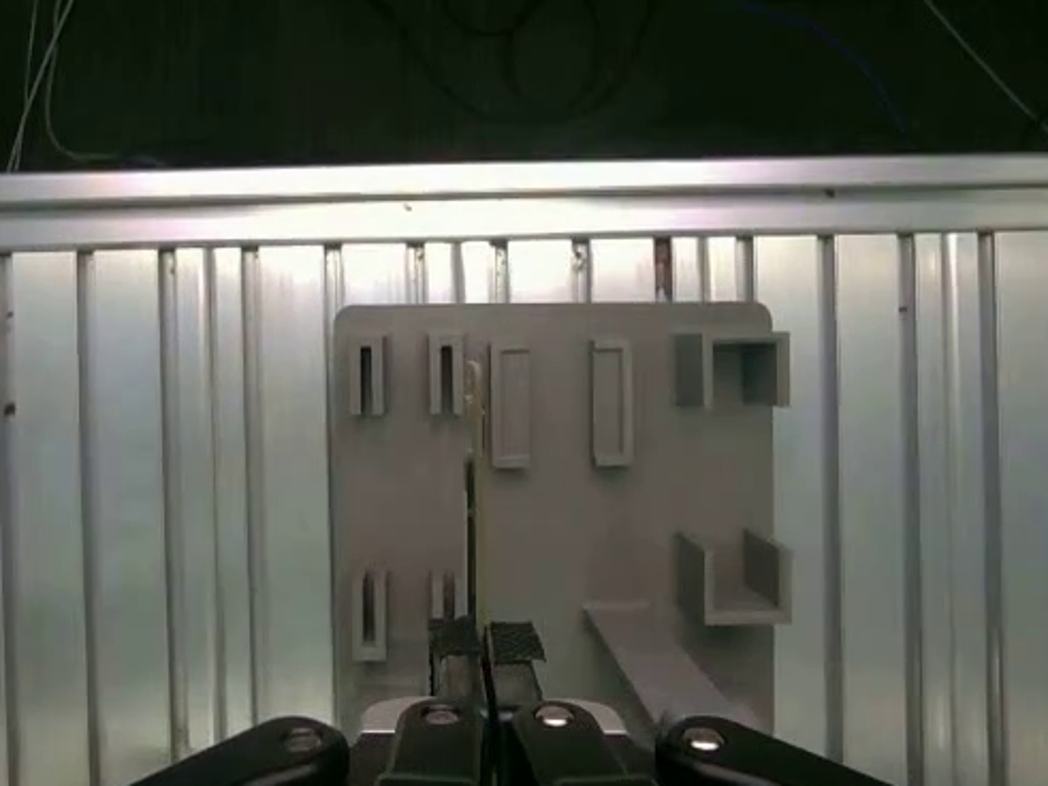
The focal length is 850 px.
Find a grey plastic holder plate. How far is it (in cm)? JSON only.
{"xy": [626, 492], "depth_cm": 40.0}
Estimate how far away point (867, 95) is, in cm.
123.9
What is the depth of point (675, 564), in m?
0.400
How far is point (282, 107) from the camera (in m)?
1.227
